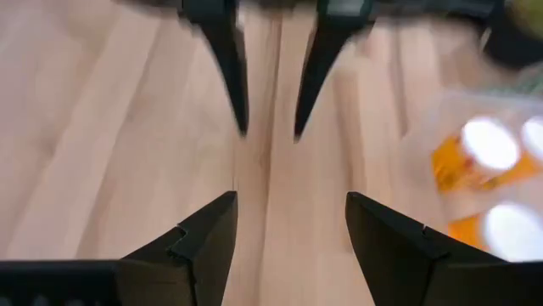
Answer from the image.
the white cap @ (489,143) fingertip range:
19.3 cm.
